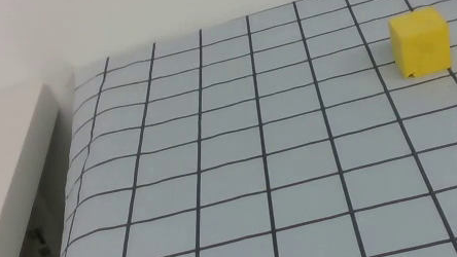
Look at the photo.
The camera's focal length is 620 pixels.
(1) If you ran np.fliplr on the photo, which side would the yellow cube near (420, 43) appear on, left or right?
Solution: left
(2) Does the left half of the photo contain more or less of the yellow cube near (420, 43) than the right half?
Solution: less
